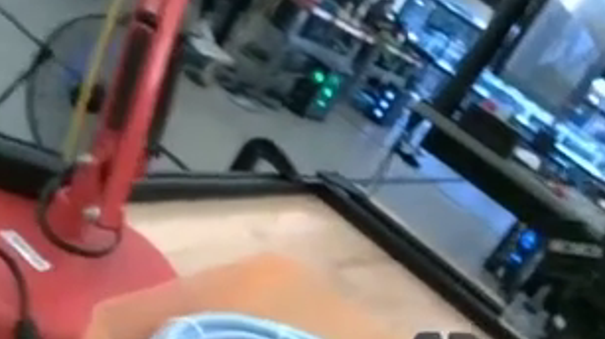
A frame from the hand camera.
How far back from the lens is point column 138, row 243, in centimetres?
43.4cm
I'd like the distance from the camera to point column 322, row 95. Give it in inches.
182.3in
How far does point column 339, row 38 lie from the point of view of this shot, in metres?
4.573m
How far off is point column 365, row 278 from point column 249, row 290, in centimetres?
32.3cm
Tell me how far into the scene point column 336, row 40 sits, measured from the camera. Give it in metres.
4.574m
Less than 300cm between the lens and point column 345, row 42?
no
